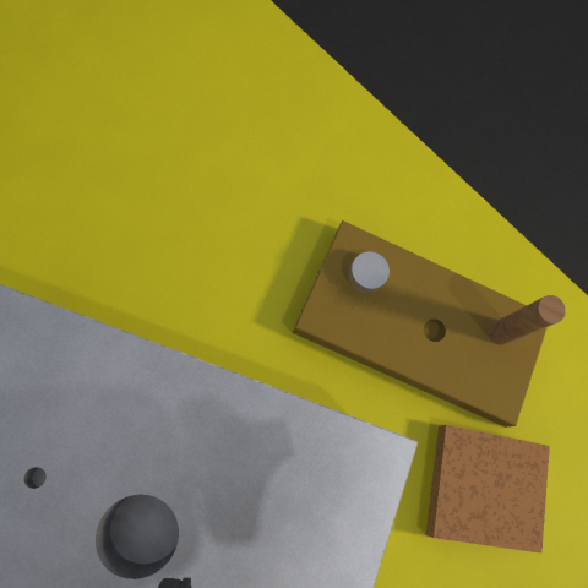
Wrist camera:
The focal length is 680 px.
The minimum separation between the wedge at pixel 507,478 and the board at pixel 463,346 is 0.004 m.
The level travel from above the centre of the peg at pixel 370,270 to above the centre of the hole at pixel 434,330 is 0.037 m.
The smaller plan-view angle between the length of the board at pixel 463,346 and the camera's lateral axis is 23°.
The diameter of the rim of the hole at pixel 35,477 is 0.006 m.
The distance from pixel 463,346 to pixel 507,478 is 0.059 m.
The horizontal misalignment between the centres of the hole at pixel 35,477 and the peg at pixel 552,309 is 0.181 m.
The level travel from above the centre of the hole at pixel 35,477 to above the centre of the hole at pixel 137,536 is 0.035 m.
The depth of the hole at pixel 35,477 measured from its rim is 0.010 m.
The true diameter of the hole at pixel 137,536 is 0.024 m.
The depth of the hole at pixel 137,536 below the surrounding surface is 0.033 m.
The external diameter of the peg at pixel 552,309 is 0.011 m.
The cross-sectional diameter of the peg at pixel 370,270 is 0.016 m.
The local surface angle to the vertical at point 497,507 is 79°.
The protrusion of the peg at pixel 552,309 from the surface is 0.047 m.
